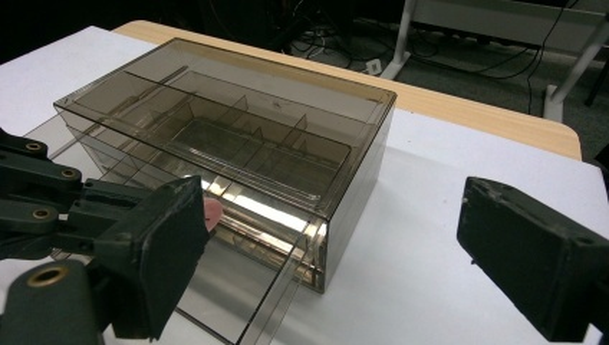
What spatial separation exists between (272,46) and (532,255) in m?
1.771

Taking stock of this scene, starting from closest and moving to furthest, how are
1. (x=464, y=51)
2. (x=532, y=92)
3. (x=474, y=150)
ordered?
(x=474, y=150) < (x=532, y=92) < (x=464, y=51)

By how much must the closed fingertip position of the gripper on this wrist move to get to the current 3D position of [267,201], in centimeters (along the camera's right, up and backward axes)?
(-3.0, -1.1, -7.3)

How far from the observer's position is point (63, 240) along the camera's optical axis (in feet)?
0.407

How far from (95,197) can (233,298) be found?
0.143 metres

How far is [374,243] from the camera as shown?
0.271m

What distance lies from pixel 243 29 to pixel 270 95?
141.1 cm

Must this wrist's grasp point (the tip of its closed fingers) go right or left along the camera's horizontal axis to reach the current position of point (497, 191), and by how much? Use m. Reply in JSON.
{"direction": "right", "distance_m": 0.037}

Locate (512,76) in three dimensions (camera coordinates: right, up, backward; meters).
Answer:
(1.092, 0.499, -1.628)

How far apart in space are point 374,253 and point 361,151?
10.7 cm

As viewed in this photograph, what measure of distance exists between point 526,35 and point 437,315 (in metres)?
1.601

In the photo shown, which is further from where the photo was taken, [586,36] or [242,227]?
[586,36]

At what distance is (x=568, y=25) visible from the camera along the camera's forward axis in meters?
1.275

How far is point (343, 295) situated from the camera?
24.1 cm

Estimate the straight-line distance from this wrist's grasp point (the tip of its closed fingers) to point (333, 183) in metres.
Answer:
0.070

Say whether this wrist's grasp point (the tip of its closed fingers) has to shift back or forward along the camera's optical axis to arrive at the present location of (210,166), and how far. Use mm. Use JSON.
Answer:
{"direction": "forward", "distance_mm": 80}

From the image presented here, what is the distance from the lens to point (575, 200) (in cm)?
30.1

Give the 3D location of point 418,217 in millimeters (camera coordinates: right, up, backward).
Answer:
(106, -42, -289)

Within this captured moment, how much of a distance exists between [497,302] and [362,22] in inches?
86.06

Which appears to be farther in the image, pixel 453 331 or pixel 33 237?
pixel 453 331

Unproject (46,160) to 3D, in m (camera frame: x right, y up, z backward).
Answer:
(-0.122, 0.006, -0.147)

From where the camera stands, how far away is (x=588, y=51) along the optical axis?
4.108 ft

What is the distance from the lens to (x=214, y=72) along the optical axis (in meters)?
0.322

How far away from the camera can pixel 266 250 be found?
0.771ft

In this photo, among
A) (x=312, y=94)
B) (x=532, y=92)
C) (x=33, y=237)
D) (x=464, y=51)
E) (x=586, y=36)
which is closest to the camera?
(x=33, y=237)

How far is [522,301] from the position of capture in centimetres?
6.6

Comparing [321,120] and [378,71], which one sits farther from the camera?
[378,71]
